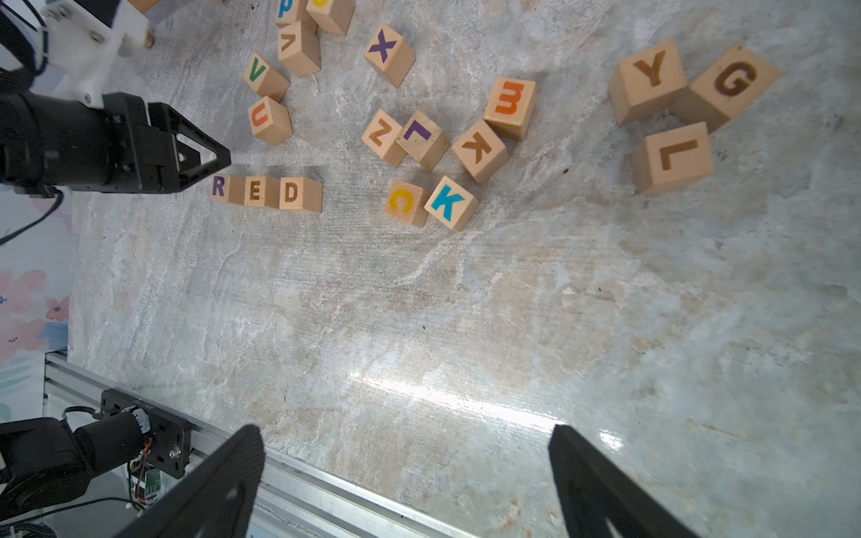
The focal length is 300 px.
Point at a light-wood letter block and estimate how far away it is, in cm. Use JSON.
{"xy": [267, 114], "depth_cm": 30.9}
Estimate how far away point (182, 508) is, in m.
0.064
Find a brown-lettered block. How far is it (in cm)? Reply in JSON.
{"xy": [740, 77], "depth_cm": 17.2}
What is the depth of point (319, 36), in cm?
32.0
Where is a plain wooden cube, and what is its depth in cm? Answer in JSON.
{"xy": [647, 83], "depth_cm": 18.9}
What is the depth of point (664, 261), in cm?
21.0
